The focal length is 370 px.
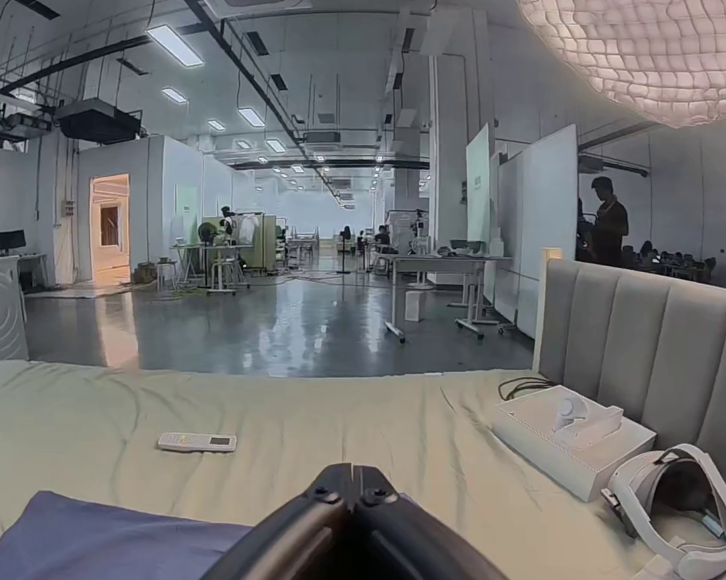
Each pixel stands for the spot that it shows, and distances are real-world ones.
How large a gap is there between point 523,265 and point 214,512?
3.553m

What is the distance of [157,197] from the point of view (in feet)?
21.096

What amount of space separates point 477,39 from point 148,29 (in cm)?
521.6

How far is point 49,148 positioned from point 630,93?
28.216 ft

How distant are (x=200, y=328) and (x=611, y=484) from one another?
3846 mm

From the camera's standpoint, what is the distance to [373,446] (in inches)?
27.19

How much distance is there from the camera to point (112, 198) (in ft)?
21.090

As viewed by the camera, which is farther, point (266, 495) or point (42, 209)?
point (42, 209)

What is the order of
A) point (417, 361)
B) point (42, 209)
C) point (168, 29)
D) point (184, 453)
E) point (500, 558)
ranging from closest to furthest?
1. point (500, 558)
2. point (184, 453)
3. point (417, 361)
4. point (168, 29)
5. point (42, 209)

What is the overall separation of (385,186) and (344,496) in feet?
24.377

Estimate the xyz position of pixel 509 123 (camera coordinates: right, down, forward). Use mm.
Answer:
(2598, -2967, 5926)

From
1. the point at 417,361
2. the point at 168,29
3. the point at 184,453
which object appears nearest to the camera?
the point at 184,453

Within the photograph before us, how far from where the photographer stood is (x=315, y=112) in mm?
7560

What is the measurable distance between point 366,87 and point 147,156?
4630mm

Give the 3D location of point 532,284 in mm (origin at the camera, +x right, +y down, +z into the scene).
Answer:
(1562, -63, 3231)

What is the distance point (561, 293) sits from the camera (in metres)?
0.950

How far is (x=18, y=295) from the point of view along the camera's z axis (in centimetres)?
203.5

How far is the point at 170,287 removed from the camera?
6011 millimetres

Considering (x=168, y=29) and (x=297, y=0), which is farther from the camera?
(x=168, y=29)

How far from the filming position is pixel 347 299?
16.805 ft

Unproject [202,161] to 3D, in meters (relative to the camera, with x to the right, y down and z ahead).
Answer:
(-3.393, -2.804, 7.280)

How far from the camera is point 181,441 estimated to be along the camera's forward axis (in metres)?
0.642
